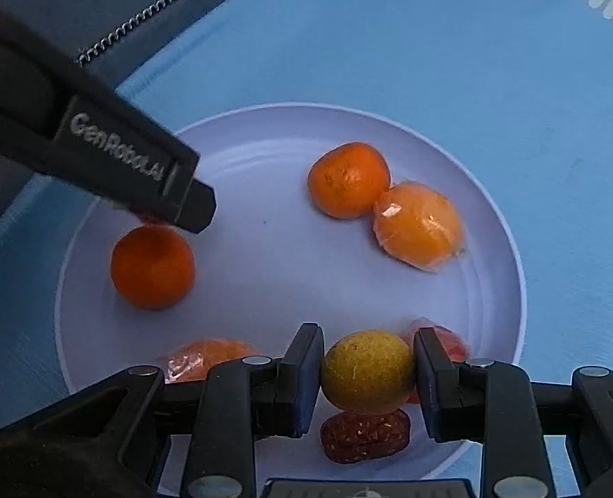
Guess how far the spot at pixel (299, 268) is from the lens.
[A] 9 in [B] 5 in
[A]
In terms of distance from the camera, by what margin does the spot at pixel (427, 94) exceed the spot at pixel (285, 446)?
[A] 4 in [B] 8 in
[A]
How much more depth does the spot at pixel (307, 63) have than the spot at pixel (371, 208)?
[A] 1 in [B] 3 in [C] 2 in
[B]
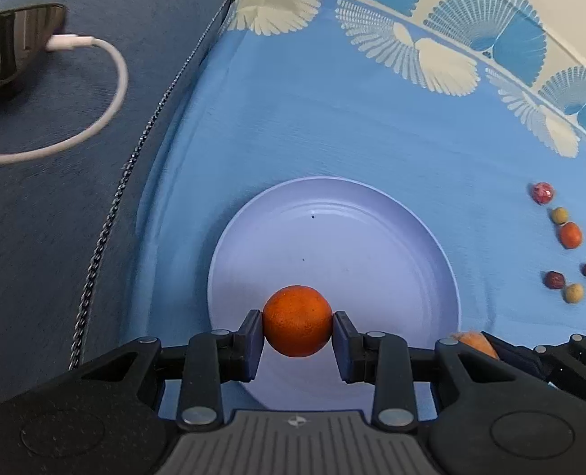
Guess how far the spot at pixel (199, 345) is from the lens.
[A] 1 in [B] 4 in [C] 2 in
[B]
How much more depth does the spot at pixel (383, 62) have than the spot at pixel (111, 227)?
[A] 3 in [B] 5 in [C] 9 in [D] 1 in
[C]
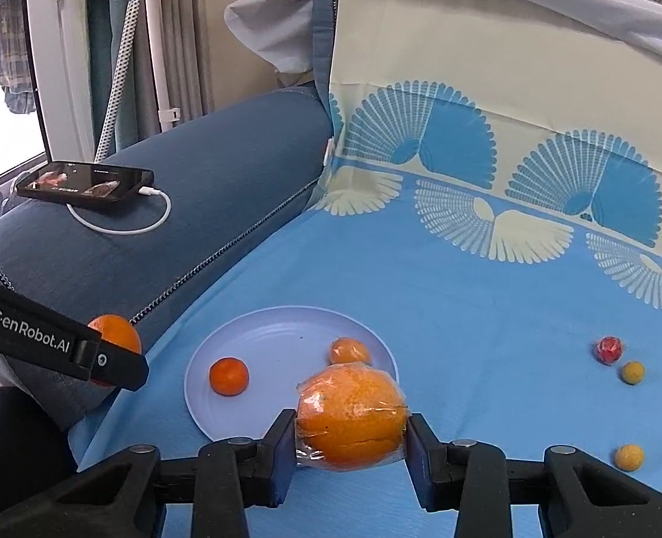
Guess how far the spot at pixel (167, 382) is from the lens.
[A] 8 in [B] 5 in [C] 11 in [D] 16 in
[D]
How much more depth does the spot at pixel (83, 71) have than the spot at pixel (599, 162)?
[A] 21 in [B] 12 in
[B]
